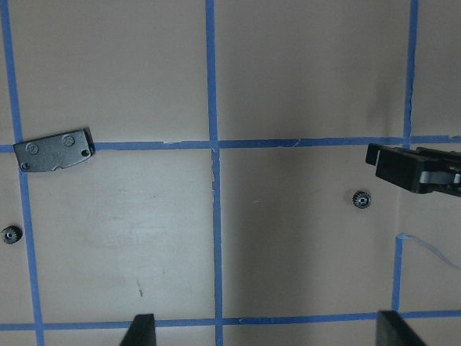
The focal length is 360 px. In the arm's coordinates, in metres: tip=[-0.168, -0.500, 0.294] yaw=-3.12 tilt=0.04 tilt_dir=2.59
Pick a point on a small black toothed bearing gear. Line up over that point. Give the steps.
Small black toothed bearing gear: pixel (11, 234)
Going straight down, the gripper lands at: (238, 201)
Offset right in the image ≈ -0.290 m
Offset up in the image ≈ -0.032 m
Image right, in the arm's axes = (cos(yaw), sin(yaw)) = (cos(-3.12), sin(-3.12)) = (-1.000, -0.022)
Image up, in the arm's axes = (-sin(yaw), cos(yaw)) = (0.022, -1.000)
Move = offset right · image right + offset up · image up = -0.290 · (-1.000, -0.022) + (-0.032) · (0.022, -1.000) = (0.289, 0.038) m
Target = tip + move = (-0.168, -0.500) + (0.289, 0.038) = (0.121, -0.462) m
Distance to move = √(0.289² + 0.038²) = 0.291 m
Already lined up (within 0.02 m)? 0.291 ≥ 0.02, so no
